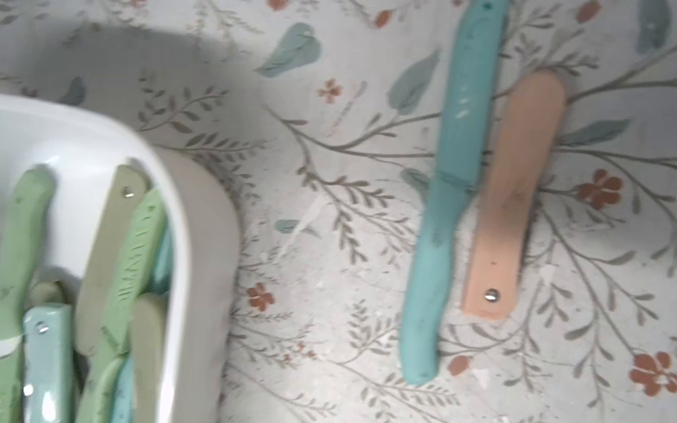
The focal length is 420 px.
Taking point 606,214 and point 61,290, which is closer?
point 606,214

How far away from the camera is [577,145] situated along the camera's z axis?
0.581ft

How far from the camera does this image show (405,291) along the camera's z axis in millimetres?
197

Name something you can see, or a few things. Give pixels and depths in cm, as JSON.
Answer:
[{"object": "peach folding knife", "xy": [511, 194], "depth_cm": 17.6}, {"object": "teal knife", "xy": [458, 174], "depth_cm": 18.4}]

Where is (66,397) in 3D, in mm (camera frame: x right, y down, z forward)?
(-146, 94, 228)

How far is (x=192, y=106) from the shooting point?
225mm

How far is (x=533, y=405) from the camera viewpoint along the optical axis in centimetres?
18.3

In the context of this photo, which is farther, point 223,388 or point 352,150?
point 223,388

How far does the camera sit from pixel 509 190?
0.176 meters

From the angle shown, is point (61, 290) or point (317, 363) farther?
point (61, 290)

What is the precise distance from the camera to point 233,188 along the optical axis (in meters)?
0.220

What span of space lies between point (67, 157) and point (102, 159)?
2.3 cm

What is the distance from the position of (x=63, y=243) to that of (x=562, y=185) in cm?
26.2

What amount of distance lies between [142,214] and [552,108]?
0.194 metres

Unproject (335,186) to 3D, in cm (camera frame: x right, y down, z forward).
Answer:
(-0.1, -1.1, 20.5)

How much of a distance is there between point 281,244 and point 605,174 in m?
0.149

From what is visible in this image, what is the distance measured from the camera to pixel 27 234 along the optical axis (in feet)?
0.773

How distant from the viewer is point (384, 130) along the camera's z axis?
0.199m
